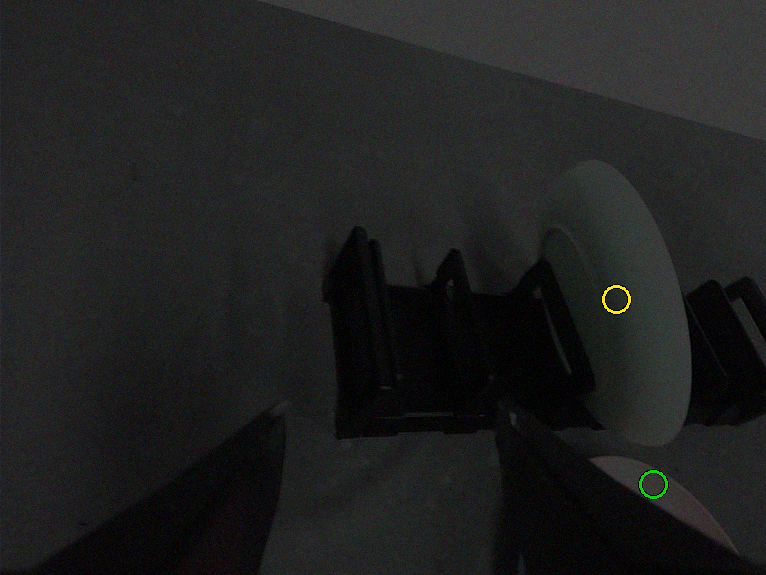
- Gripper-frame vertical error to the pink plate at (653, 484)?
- 8.3 inches down.
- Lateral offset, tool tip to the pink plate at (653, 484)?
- 7.7 inches to the right.
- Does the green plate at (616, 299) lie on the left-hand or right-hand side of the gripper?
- Right.
